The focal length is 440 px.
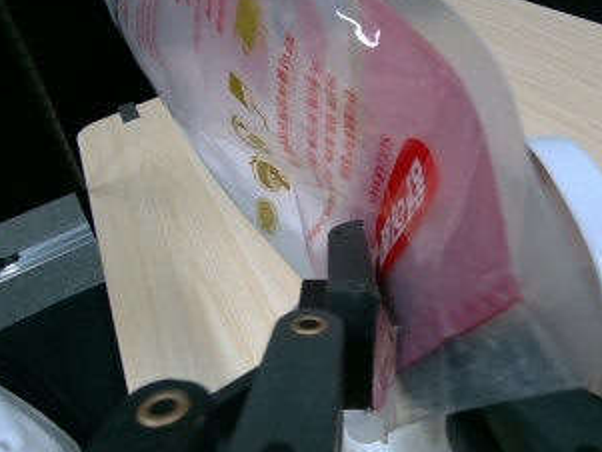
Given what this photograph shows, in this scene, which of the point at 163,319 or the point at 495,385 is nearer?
the point at 495,385

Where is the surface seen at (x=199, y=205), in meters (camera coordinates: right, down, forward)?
(-0.092, -0.019, 0.409)

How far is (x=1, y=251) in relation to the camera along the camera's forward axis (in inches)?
55.07

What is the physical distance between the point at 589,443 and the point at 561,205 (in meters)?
0.063

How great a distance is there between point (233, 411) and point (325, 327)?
0.059 ft

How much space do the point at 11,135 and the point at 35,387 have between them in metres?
1.022

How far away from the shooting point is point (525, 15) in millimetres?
532

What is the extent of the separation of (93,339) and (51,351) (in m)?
0.035

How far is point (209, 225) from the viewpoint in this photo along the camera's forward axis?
0.386 m

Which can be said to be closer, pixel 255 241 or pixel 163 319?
pixel 163 319

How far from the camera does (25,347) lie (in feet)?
1.371

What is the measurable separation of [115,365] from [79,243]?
107.7 cm

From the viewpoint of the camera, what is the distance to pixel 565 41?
471 mm

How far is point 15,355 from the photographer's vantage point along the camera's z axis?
40.9 cm

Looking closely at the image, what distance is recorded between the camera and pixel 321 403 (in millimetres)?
53

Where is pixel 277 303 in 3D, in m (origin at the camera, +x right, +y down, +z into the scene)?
(-0.016, 0.055, 0.313)

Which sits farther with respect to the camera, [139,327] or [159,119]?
[159,119]

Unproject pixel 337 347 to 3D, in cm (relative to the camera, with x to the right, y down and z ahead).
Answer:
(0.5, 1.8, 6.4)

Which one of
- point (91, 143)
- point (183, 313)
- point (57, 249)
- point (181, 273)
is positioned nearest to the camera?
point (183, 313)

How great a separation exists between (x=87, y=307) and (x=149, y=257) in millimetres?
137

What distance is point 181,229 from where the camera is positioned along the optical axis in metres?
0.391

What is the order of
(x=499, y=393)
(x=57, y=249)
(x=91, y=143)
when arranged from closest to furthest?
(x=499, y=393), (x=91, y=143), (x=57, y=249)

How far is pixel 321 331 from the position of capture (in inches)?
2.68
